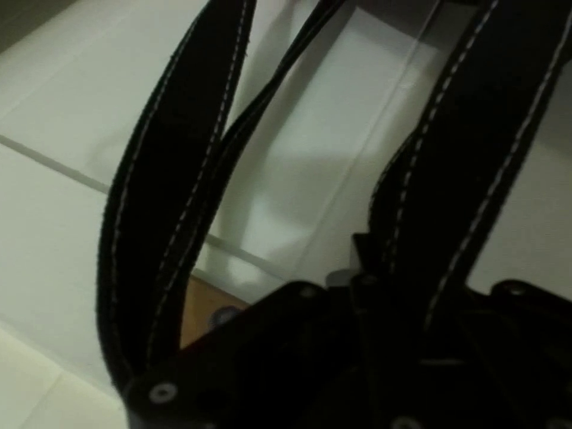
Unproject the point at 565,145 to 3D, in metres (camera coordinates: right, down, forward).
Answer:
(0.215, -0.053, 0.332)

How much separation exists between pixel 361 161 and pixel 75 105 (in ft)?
0.704

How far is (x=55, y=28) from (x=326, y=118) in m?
0.242

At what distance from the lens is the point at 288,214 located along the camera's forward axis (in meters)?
0.290

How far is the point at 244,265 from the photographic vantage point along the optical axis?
0.272m

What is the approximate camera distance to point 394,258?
11.6cm

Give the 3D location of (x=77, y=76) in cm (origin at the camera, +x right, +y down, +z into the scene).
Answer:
(-16.1, -10.7, 34.3)

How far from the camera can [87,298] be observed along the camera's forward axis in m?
0.237

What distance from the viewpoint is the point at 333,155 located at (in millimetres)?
312

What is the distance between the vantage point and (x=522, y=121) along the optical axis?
99mm

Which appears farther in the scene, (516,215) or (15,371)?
(516,215)

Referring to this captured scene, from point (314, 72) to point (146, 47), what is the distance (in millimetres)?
140

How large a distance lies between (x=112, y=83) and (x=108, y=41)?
0.050 m

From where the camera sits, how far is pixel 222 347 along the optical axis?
0.097 meters

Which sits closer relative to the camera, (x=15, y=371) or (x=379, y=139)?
(x=15, y=371)

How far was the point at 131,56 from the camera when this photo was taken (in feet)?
1.162

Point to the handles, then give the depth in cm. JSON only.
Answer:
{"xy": [483, 137], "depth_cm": 10.3}

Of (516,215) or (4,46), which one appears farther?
(4,46)
